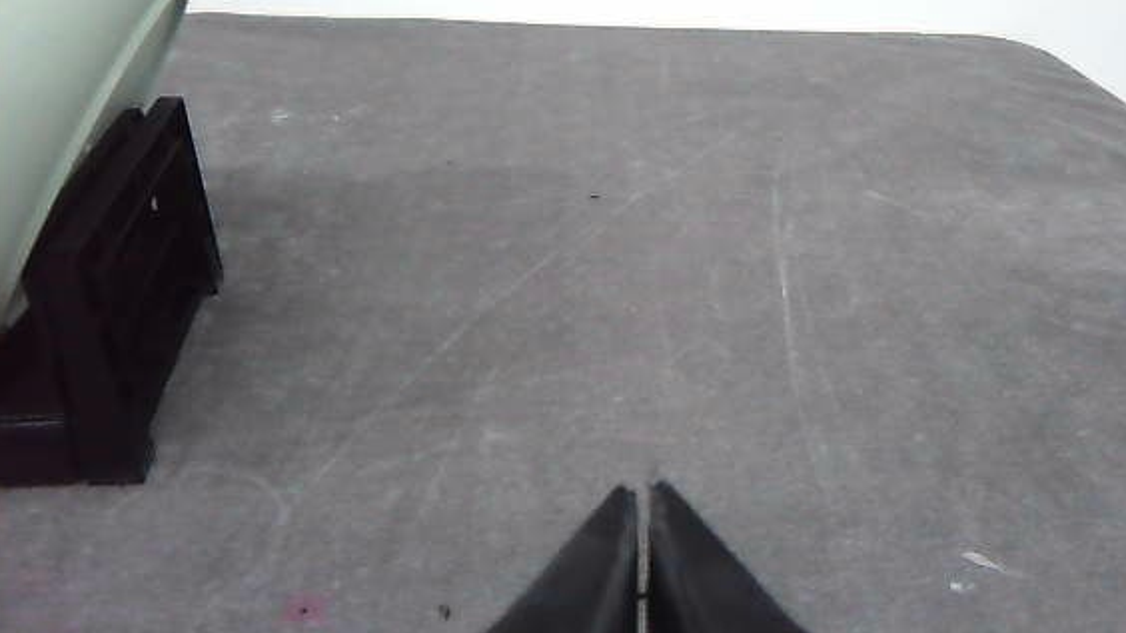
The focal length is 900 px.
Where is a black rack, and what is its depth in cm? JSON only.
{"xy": [124, 266], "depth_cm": 27.4}
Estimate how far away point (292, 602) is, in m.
0.245
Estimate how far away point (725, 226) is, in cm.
44.2
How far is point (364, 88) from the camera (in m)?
0.556
